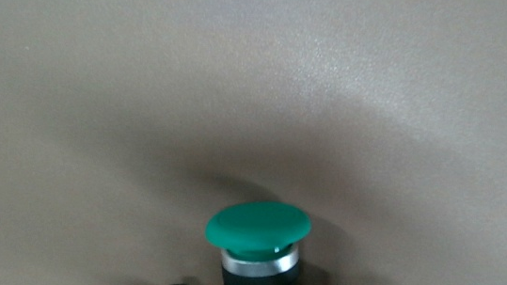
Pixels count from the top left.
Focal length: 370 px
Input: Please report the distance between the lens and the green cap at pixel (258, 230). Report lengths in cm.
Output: I'd estimate 12.3 cm.
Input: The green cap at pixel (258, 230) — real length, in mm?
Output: 36 mm.
